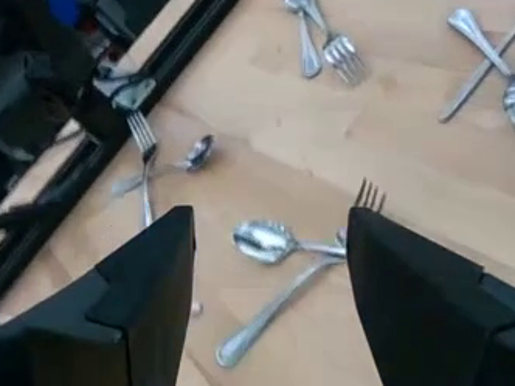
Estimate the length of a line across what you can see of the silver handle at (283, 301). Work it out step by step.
Actual span ~ 12.6 cm
Opposite edges: (218, 363), (331, 257)
Span in pixels = sqrt((331 - 218)**2 + (363 - 257)**2) = 155 px
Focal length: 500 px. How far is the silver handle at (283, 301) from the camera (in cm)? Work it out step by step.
Depth = focal length * actual span / span in pixels = 500 * 12.6 / 155 = 40.6 cm
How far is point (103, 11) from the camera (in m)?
2.305
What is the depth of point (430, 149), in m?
0.406
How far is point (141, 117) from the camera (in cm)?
67.9
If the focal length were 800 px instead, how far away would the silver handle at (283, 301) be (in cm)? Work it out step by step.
Depth = focal length * actual span / span in pixels = 800 * 12.6 / 155 = 65.0 cm
